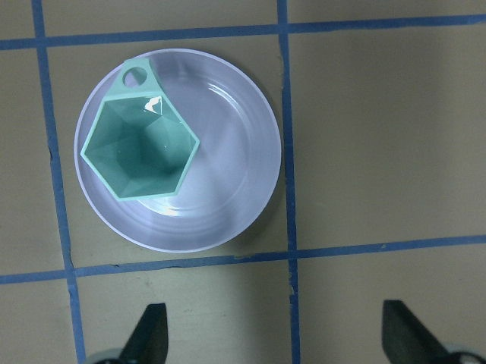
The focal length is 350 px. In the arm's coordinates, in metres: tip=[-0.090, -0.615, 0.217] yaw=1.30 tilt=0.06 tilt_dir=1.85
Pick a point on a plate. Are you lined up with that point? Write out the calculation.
Plate: pixel (228, 186)
Spot straight below the gripper: (248, 225)
Error right in the image ≈ -0.019 m
Error up in the image ≈ 0.038 m
Image right, in the arm's axes = (cos(yaw), sin(yaw)) = (cos(1.30), sin(1.30)) = (0.267, 0.964)
Image up, in the arm's axes = (-sin(yaw), cos(yaw)) = (-0.964, 0.267)
Move = error right × image right + error up × image up = -0.019 × (0.267, 0.964) + 0.038 × (-0.964, 0.267) = (-0.042, -0.008) m
Target = tip + move = (-0.090, -0.615) + (-0.042, -0.008) = (-0.132, -0.623) m
Length of the move = √((-0.042)² + (-0.008)²) = 0.043 m
Lined up (within 0.02 m)? 0.043 ≥ 0.02, so no
